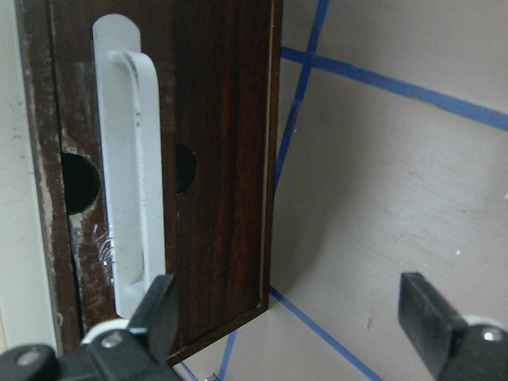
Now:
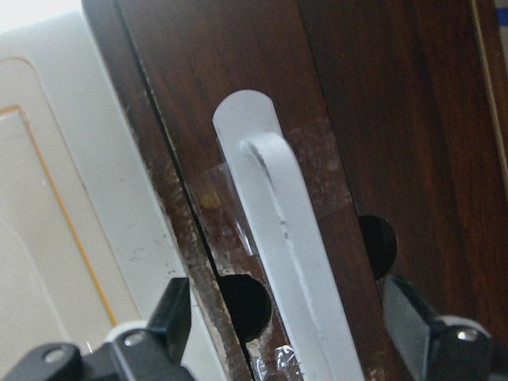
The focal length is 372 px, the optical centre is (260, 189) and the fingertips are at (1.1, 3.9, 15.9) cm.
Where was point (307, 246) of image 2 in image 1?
[151, 136]
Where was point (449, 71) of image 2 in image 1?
[250, 71]
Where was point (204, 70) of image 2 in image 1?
out of view
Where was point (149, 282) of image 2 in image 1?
out of view
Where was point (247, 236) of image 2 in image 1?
[95, 127]
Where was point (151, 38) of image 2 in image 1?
out of view
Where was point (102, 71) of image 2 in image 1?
out of view
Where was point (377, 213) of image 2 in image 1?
[189, 145]
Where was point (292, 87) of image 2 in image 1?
[155, 32]
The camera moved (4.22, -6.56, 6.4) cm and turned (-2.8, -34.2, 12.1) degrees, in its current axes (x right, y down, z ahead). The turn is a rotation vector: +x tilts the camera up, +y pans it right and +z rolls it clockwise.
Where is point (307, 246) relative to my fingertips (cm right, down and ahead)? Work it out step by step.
In image 1: (151, 136)
Lens distortion: small
With the camera's turn undone = (151, 136) rotated by (2.8, 34.2, -12.1) degrees = (367, 117)
Disparity in y = 117 - 246 = -129 px
Pixels from centre = 117 - 189 = -72 px
Depth = (focal length * move down - pixels from centre * move ahead) / disparity = (372 * (-6.56) - (-72) * 6.4) / (-129) = (-2440.32 - (-460.8)) / (-129) = -1979.52 / (-129) = 15.3 cm
Right of the camera = (x - centre x) * depth / focal length = (307 - 260) * 15.3 / 372 = 1.9 cm
Down from the camera = (y - centre y) * depth / focal length = (246 - 189) * 15.3 / 372 = 2.3 cm
From the fingertips = (right, down, depth) - fingertips = (1.9, 2.3, 15.3) - (1.1, 3.9, 15.9) = (0.8, -1.6, -0.6) cm
If I closed now, would that point be between the fingertips? maybe
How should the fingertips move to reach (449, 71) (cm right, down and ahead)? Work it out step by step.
In image 1: (250, 71)
Lens distortion: small
With the camera's turn undone = (250, 71) rotated by (2.8, 34.2, -12.1) degrees = (464, 8)
Disparity in y = 8 - 71 = -63 px
Pixels from centre = 8 - 189 = -181 px
Depth = (focal length * move down - pixels from centre * move ahead) / disparity = (372 * (-6.56) - (-181) * 6.4) / (-63) = (-2440.32 - (-1158.4)) / (-63) = -1281.92 / (-63) = 20.3 cm
Right of the camera = (x - centre x) * depth / focal length = (449 - 260) * 20.3 / 372 = 10.3 cm
Down from the camera = (y - centre y) * depth / focal length = (71 - 189) * 20.3 / 372 = -6.4 cm
From the fingertips = (right, down, depth) - fingertips = (10.3, -6.4, 20.3) - (1.1, 3.9, 15.9) = (9.2, -10.3, 4.4) cm
If I closed now, would that point be between the fingertips? no
